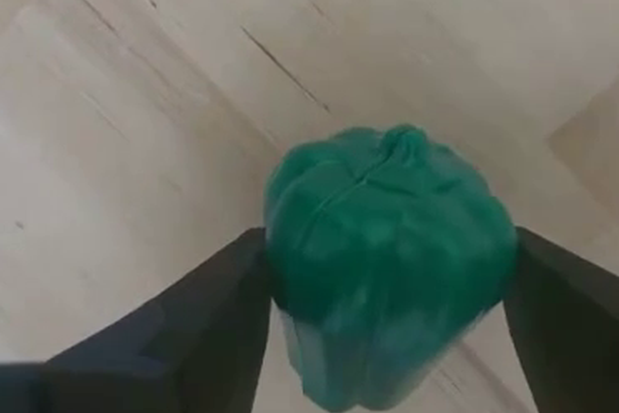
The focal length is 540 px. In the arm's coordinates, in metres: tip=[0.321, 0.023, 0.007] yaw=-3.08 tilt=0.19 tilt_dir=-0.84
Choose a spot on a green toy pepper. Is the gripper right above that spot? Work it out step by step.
Green toy pepper: pixel (388, 227)
Where the gripper would land: (390, 245)
Gap right in the image ≈ 0.001 m
Gap up in the image ≈ 0.012 m
Image right, in the arm's axes = (cos(yaw), sin(yaw)) = (cos(-3.08), sin(-3.08)) = (-0.998, -0.062)
Image up, in the arm's axes = (-sin(yaw), cos(yaw)) = (0.062, -0.998)
Move = gap right * image right + gap up * image up = 0.001 * (-0.998, -0.062) + 0.012 * (0.062, -0.998) = (0.000, -0.012) m
New position = tip + move = (0.321, 0.023) + (0.000, -0.012) = (0.321, 0.011) m
Length of the move = sqrt(0.000^2 + (-0.012)^2) = 0.012 m
Lined up (within 0.02 m)? 0.012 < 0.02, so yes
